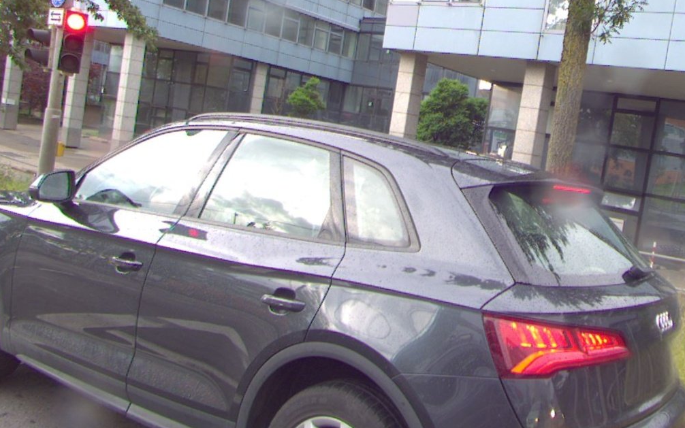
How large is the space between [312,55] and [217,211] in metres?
40.0

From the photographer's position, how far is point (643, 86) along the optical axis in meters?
20.1

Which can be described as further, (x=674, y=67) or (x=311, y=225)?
(x=674, y=67)

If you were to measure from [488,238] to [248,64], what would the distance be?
42097 millimetres

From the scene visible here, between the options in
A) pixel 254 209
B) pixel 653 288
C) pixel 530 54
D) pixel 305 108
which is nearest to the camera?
pixel 653 288

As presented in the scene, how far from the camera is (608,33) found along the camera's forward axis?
19.0ft

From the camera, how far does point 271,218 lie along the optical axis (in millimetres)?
3533

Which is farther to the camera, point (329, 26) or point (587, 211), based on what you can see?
point (329, 26)

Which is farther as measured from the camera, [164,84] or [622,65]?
[164,84]

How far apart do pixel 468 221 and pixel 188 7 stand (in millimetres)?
42750

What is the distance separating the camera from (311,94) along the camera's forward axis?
37.5 meters

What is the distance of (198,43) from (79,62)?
27.6m

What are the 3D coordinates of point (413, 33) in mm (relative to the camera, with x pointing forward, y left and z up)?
(21935, -2339, 5755)

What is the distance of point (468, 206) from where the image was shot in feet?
7.80

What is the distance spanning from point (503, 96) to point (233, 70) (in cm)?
1776

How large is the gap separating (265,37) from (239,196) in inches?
1473

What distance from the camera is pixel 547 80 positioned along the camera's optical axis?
63.5ft

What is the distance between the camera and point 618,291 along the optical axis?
3.12 metres

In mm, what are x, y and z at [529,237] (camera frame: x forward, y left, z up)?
(2573, -733, -93)

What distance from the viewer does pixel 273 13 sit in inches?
1557

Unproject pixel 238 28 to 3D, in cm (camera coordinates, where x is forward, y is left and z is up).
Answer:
(3799, 556, 982)

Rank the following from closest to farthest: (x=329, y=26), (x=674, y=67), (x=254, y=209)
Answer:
(x=254, y=209)
(x=674, y=67)
(x=329, y=26)

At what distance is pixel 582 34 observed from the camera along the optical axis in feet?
19.2
